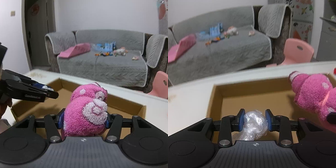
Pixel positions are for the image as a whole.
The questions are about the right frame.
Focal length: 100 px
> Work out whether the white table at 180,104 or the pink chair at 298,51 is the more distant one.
The pink chair.
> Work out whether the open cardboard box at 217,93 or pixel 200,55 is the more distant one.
Pixel 200,55.
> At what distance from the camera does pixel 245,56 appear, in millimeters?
Approx. 932 mm.
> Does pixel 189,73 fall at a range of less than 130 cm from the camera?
Yes.
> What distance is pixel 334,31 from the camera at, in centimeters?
Approx. 76.3 cm.
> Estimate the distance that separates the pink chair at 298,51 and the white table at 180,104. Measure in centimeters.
Approx. 72.8 cm.
